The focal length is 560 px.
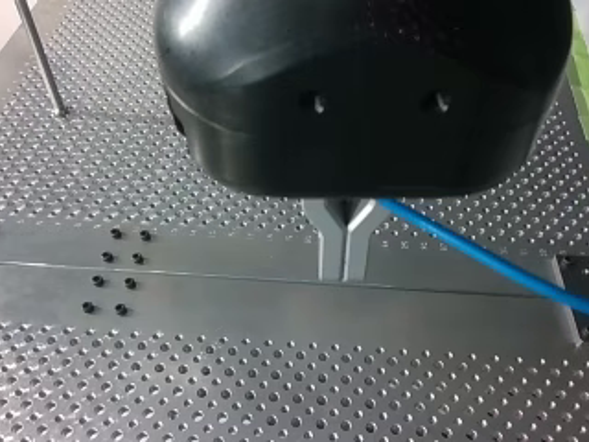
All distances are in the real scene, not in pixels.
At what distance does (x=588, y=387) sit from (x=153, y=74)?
0.633 meters

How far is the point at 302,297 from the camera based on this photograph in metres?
0.529

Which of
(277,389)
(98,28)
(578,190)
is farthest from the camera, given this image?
(98,28)

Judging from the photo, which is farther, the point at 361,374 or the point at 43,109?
the point at 43,109

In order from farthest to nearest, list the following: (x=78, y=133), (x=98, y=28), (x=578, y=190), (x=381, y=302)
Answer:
(x=98, y=28) → (x=78, y=133) → (x=578, y=190) → (x=381, y=302)

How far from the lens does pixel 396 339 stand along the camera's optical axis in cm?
49.9

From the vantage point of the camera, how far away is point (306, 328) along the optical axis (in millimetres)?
505

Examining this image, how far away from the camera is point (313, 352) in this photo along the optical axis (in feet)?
1.606

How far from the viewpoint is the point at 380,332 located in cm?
50.4

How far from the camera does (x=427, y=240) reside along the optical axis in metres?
0.579

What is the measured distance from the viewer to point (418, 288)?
1.762 ft

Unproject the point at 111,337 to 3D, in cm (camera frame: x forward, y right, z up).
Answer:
(49.7, -16.3, -10.4)

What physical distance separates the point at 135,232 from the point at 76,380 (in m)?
0.165

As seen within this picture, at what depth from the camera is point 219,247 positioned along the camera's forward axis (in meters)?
0.569

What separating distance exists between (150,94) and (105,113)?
6.3 cm

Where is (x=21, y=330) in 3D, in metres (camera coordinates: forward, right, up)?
(0.502, -0.244, -0.098)

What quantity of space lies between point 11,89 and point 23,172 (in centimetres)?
17.0

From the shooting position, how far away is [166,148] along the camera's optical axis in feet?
2.197

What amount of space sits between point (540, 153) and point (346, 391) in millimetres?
394

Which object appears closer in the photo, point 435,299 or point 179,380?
point 179,380

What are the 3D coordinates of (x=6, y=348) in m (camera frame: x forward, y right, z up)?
(0.489, -0.251, -0.112)

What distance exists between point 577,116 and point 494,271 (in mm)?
298
